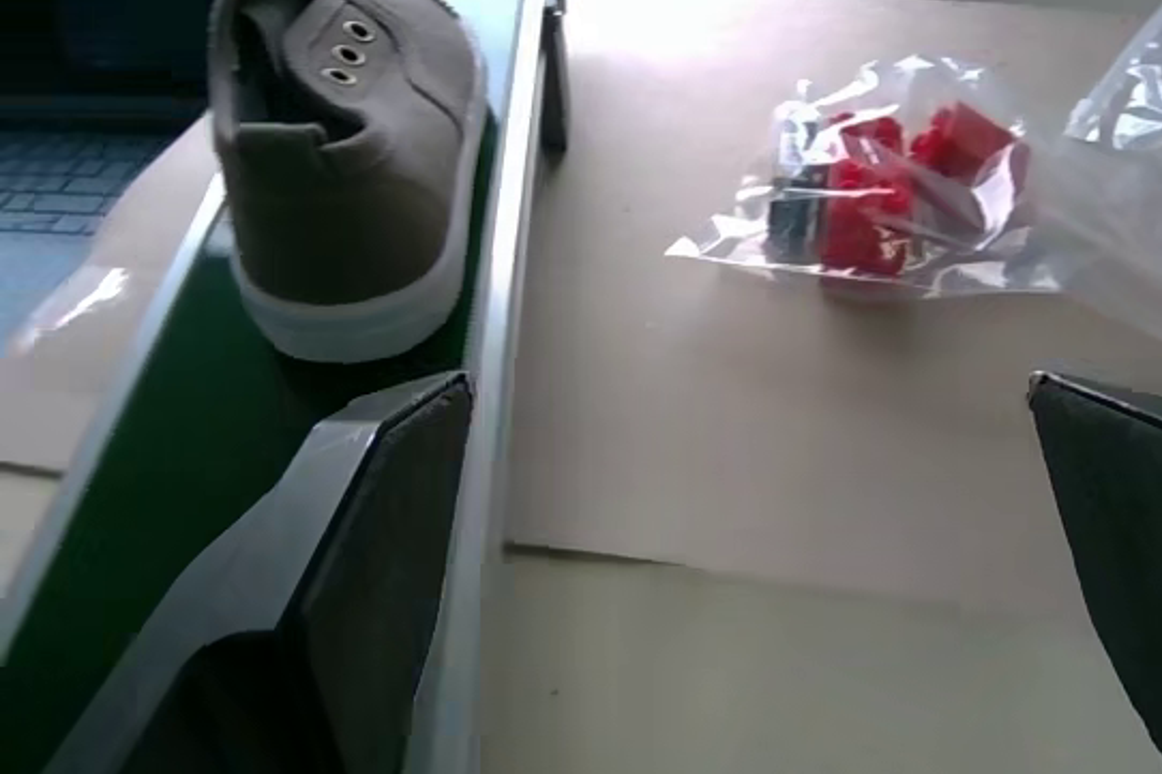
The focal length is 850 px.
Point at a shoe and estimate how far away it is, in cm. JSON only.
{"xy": [346, 144], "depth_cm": 18.2}
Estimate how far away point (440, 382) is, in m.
0.095
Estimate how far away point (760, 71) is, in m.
0.426
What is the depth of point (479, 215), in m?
0.237
